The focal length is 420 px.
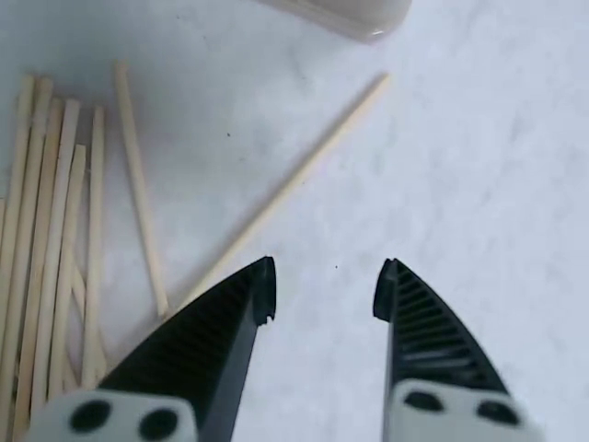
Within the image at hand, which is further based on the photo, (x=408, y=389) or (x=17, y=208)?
(x=17, y=208)

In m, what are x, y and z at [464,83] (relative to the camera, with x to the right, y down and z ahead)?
(0.079, -0.059, 0.189)

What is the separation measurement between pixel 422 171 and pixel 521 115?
0.050 meters

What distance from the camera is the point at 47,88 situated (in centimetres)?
18.9

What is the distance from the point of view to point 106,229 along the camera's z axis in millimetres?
194

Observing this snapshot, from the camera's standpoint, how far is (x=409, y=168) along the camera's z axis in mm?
192

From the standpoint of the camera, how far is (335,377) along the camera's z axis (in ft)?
0.652

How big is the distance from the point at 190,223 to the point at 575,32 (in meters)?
0.194

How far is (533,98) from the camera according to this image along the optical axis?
18.9 centimetres

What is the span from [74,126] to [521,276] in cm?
21.6

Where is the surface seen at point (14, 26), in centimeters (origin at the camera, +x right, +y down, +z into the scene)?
(-12.5, -8.6, 19.0)

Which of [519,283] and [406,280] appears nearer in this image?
[406,280]

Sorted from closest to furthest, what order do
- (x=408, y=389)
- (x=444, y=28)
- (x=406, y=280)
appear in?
(x=408, y=389), (x=406, y=280), (x=444, y=28)

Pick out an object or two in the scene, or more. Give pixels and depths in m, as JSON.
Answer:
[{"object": "slanting loose chopstick", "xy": [294, 180], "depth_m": 0.192}]

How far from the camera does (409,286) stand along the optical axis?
0.115 meters

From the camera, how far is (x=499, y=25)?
187mm

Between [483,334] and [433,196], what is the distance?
0.228 ft

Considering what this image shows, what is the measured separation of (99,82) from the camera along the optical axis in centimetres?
18.9
